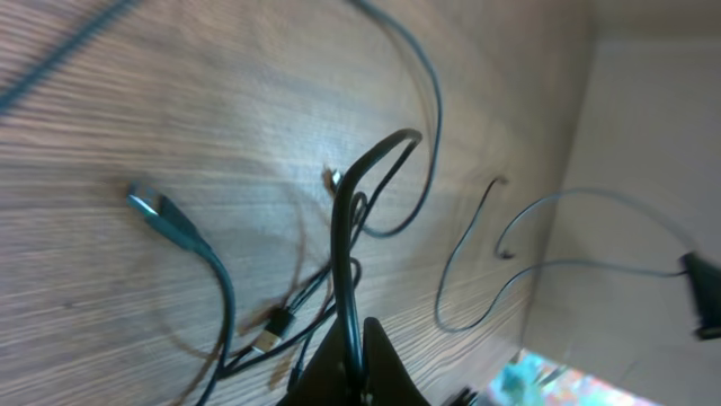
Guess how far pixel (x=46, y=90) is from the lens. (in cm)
12.6 cm
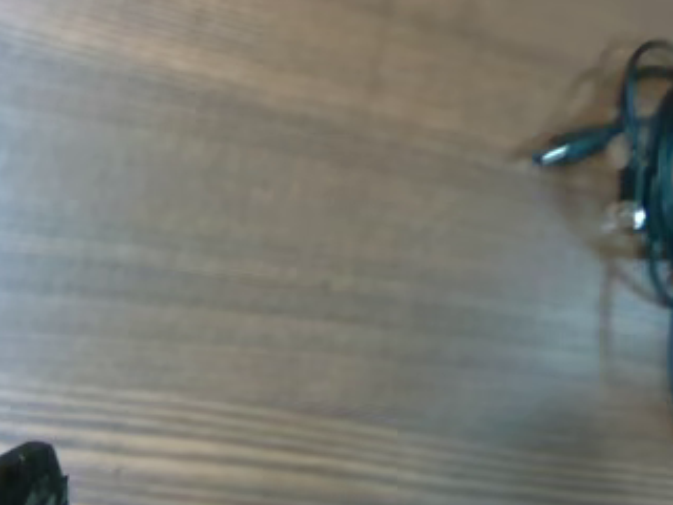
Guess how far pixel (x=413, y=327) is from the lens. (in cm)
29.0 cm
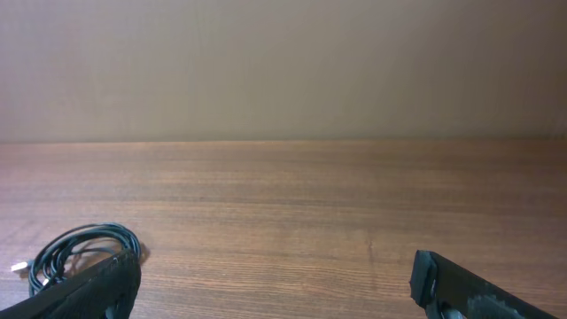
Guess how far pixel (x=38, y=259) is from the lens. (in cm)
31.1 cm
